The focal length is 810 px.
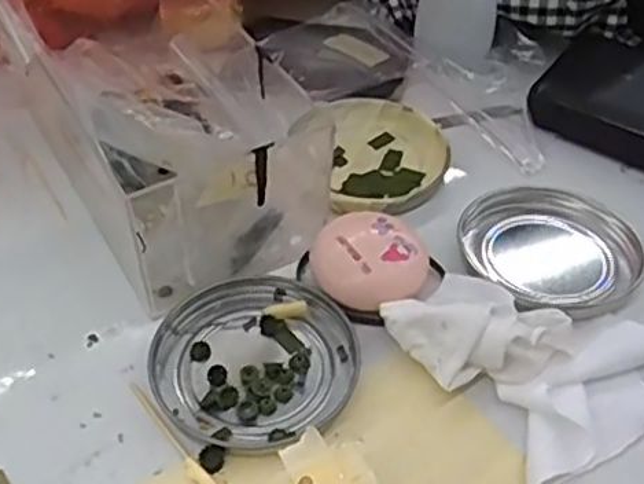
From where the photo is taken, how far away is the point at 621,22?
17.74 inches

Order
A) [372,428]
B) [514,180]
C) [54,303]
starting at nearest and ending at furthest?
1. [372,428]
2. [54,303]
3. [514,180]

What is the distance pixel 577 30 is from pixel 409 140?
4.70 inches

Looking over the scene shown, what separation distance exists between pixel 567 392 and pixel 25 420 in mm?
204

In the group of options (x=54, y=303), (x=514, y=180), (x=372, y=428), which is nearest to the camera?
(x=372, y=428)

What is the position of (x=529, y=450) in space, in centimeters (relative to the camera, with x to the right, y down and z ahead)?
(7.5, 7.5, 29.3)

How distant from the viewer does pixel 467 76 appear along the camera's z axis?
453mm

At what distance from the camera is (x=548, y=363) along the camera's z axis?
0.311m

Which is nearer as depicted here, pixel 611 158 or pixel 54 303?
pixel 54 303

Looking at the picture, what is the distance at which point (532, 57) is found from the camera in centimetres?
46.8

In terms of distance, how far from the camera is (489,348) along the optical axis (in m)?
0.306

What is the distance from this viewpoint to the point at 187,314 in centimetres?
33.8

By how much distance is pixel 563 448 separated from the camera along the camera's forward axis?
0.952ft

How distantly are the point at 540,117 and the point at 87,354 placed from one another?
10.06 inches

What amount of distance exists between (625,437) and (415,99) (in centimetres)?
21.7

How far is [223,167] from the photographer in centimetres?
30.5

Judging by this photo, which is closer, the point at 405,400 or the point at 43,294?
the point at 405,400

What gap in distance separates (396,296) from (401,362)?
2.7cm

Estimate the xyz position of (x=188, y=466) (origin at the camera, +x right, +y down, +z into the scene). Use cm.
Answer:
(-4.7, 8.0, 28.8)

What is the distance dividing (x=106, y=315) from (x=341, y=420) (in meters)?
0.109

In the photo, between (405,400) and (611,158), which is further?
(611,158)

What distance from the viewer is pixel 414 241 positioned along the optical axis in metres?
0.341

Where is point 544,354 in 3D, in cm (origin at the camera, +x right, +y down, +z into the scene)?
(8.5, 4.3, 31.0)
